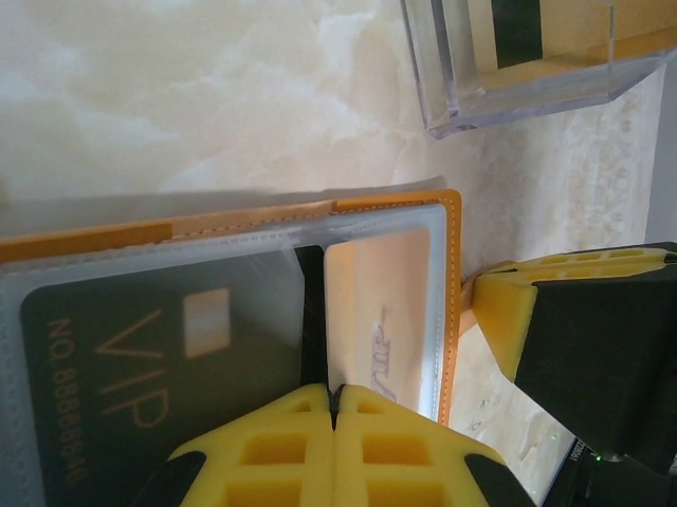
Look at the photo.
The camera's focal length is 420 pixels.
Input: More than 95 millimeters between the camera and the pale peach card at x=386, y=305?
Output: yes
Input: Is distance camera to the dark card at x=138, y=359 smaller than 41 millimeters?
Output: no
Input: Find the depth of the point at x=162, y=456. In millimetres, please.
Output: 75 millimeters
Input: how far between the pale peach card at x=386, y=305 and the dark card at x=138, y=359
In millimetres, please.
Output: 71 millimeters
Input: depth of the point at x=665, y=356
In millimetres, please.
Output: 114 millimeters
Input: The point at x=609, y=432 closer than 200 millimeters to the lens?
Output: yes
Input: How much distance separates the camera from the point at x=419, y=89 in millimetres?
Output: 125 millimeters
